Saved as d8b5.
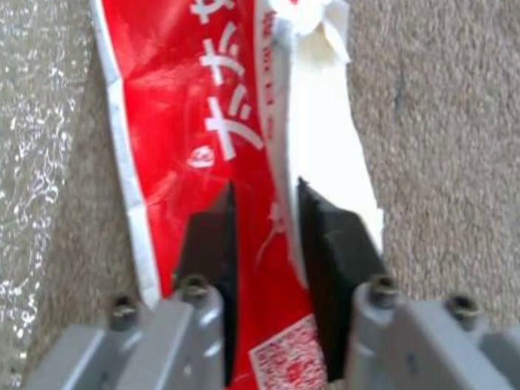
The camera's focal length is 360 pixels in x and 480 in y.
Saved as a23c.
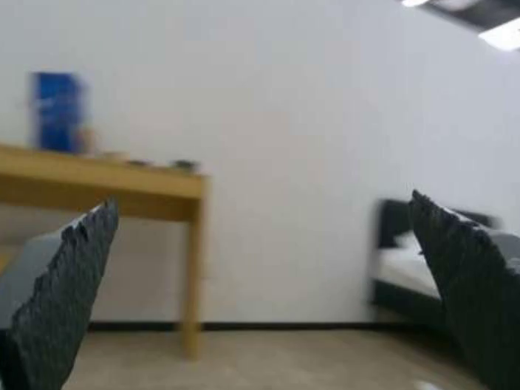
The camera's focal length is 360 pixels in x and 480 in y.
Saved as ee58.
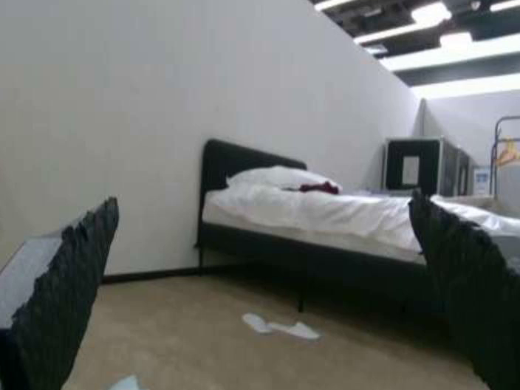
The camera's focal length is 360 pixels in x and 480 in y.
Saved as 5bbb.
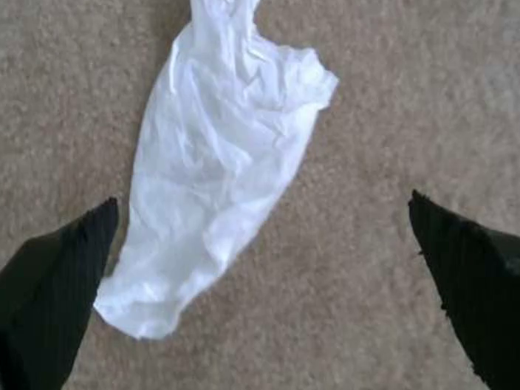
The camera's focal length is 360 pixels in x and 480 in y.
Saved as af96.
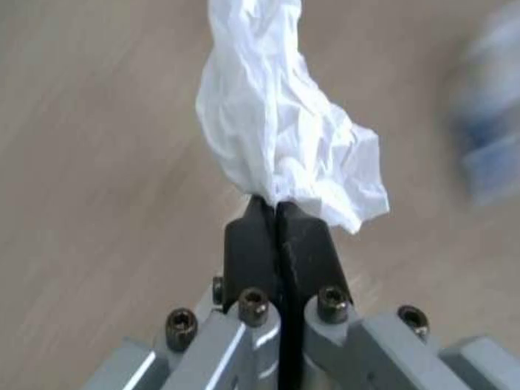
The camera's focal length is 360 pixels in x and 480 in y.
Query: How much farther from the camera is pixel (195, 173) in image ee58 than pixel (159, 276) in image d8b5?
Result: 263.5 cm
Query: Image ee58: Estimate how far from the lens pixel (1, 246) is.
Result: 178.8 cm
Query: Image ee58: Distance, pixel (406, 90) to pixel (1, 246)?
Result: 570.8 cm
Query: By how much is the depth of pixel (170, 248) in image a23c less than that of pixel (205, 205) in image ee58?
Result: 39.8 cm
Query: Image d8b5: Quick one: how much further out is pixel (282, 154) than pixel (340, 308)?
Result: 3.1 cm
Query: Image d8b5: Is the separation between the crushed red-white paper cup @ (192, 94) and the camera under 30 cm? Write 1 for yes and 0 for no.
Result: 1
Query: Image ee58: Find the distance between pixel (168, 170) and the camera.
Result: 257.7 cm
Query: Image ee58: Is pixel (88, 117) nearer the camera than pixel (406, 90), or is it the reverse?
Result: pixel (88, 117)
